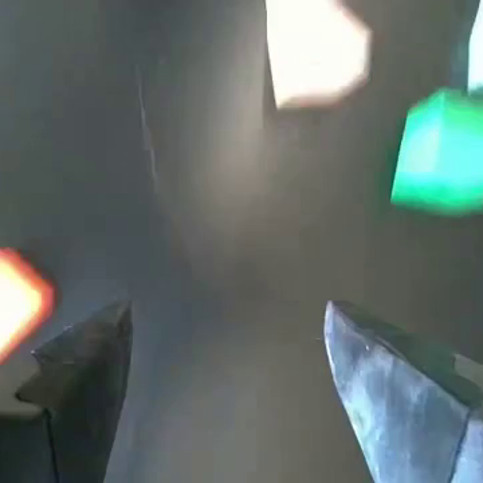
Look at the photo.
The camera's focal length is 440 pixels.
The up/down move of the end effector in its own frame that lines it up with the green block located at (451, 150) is 3.2 cm up.
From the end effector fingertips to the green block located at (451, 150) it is 12.9 cm.
